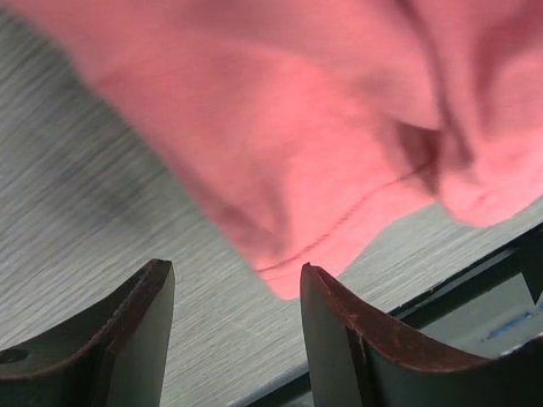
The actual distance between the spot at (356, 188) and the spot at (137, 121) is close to 79 millimetres.
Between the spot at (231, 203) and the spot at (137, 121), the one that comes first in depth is the spot at (137, 121).
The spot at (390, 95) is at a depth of 123 millimetres.
